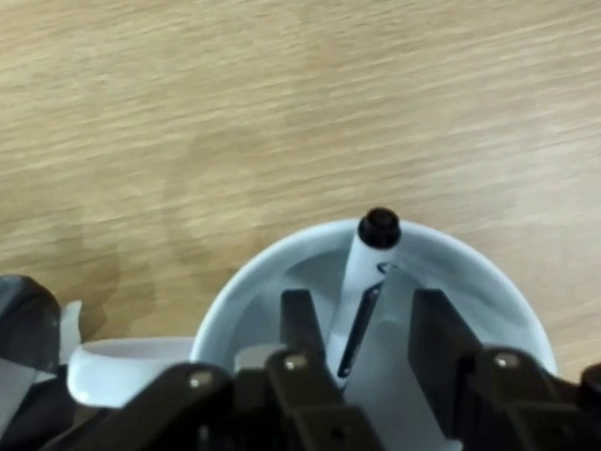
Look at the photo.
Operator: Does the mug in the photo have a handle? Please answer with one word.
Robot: Yes
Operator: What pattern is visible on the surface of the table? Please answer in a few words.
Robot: Light wood grain
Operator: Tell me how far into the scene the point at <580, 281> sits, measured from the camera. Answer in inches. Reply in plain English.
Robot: Around 10.0 inches.
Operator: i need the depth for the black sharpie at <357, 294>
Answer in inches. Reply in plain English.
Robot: The depth is 6.5 inches.
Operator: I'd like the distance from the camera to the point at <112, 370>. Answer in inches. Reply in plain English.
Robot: 6.5 inches.
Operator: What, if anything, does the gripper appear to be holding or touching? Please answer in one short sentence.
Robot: The gripper's fingers are open over the mug, with the marker between them, but it is not clear whether they are touching anything.
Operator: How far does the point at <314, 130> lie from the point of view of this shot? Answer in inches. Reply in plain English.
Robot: Maybe 9.8 inches.
